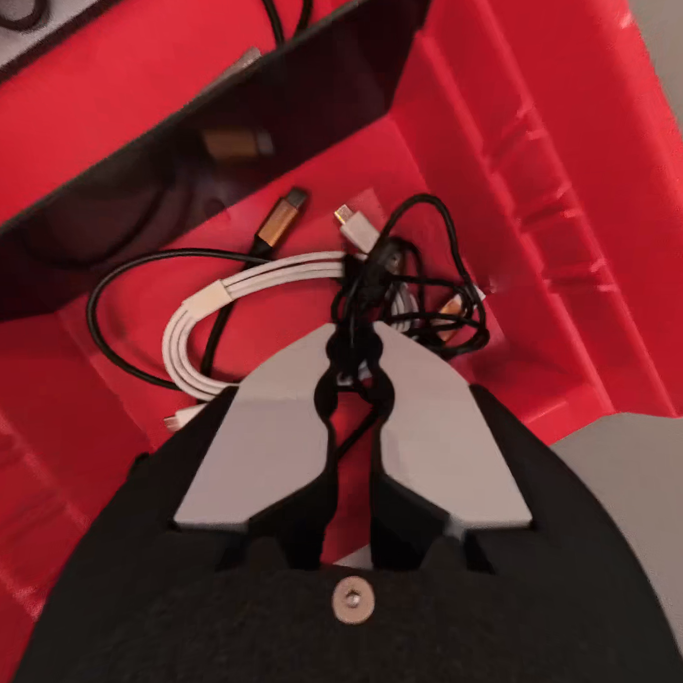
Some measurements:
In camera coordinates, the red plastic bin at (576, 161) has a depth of 8.7 centimetres.
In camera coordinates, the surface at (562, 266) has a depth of 11.1 centimetres.
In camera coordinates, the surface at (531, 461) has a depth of 7.1 centimetres.
